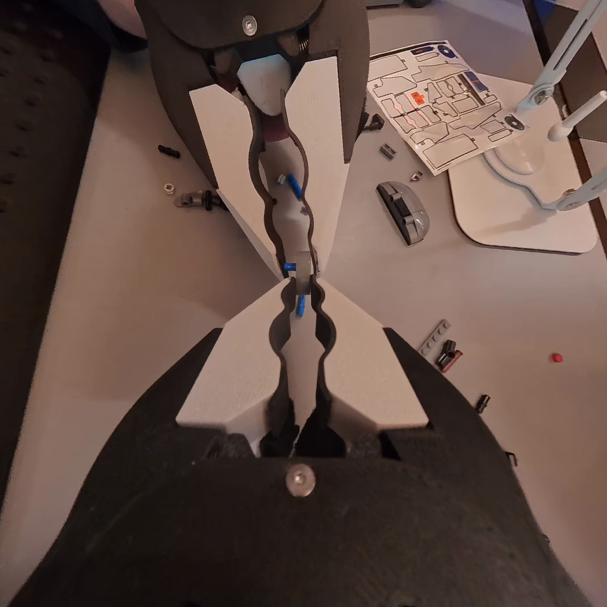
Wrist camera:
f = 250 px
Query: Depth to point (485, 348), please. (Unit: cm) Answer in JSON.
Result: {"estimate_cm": 22.1}
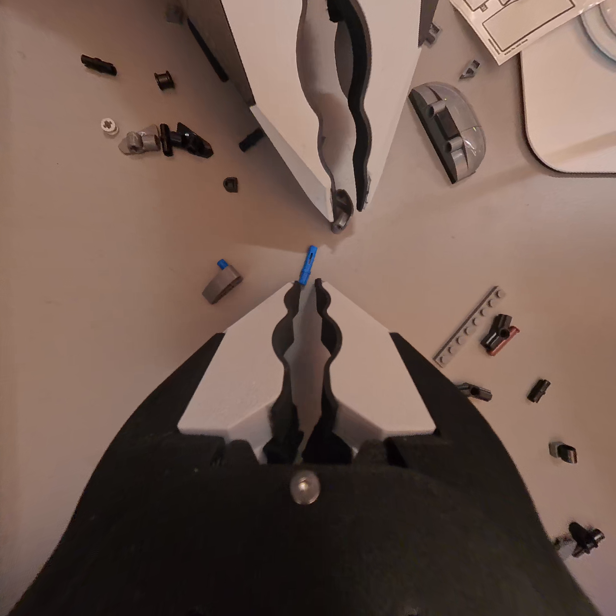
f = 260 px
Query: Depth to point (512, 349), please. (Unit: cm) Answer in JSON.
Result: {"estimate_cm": 16.9}
